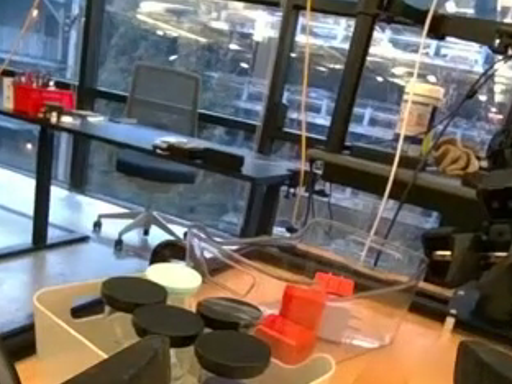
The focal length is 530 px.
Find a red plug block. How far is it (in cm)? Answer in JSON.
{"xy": [338, 286], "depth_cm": 61.6}
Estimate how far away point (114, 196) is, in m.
4.050
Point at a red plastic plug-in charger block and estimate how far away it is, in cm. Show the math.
Pixel: (301, 297)
Endpoints: (283, 300), (321, 310)
Apparent size = √((321 − 283)² + (310 − 300)²) = 39 px
True size ≈ 4.2 cm
Depth = focal length × true size ÷ apparent size = 530 × 4.2 ÷ 39 = 57.1 cm
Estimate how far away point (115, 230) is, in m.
3.528
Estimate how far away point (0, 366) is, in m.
0.151
